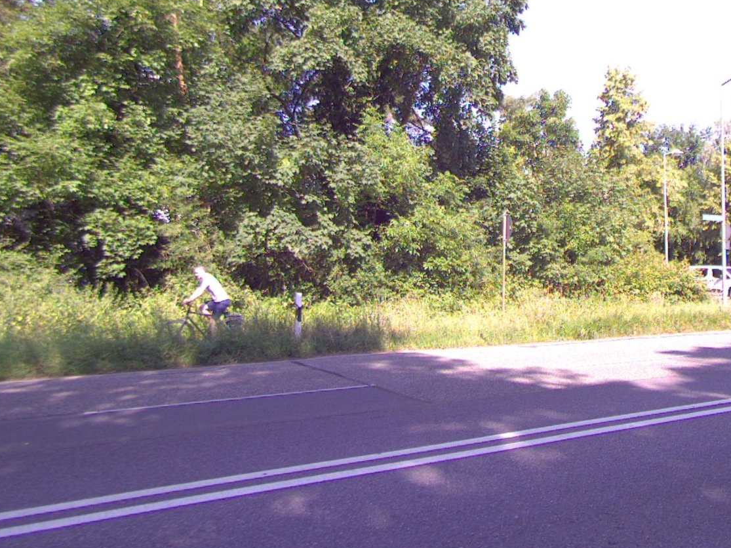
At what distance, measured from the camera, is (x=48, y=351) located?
995 centimetres

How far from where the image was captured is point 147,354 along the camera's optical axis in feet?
34.2

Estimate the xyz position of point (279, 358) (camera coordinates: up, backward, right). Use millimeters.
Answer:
(-1277, -10532, -1323)

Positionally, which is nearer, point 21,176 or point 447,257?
point 21,176

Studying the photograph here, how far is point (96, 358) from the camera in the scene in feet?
33.2

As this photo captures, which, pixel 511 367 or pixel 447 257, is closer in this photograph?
pixel 511 367

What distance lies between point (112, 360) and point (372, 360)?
3.83 meters

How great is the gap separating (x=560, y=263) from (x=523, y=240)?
4.59 feet

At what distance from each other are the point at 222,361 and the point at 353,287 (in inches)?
289

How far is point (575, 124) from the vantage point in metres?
35.1

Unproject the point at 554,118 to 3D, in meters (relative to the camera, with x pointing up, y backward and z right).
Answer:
(8.03, -33.40, 10.12)

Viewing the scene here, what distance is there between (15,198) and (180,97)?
5603mm

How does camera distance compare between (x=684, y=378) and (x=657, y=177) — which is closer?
(x=684, y=378)

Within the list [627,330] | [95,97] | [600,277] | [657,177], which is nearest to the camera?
[627,330]

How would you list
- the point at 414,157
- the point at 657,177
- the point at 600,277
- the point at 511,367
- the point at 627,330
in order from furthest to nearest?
1. the point at 657,177
2. the point at 600,277
3. the point at 414,157
4. the point at 627,330
5. the point at 511,367

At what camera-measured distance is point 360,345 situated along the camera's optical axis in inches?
464

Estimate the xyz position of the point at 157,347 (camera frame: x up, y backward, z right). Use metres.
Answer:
(-1.09, -10.54, -3.18)

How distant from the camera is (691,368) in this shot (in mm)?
8365

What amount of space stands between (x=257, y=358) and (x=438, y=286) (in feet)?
28.2

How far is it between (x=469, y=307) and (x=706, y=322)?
20.4ft

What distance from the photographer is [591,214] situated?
71.4ft

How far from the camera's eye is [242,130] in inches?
649

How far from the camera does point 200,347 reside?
1077cm
